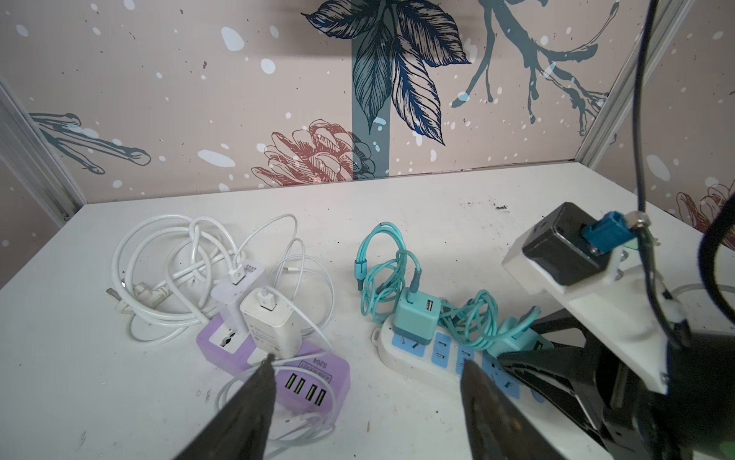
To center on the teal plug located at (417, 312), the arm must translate right.
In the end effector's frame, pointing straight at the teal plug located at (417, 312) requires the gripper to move down.
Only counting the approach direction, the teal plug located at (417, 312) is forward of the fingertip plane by 12 cm.
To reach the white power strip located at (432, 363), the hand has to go right.
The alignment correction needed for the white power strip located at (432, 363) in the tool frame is 7 cm right and 14 cm down.
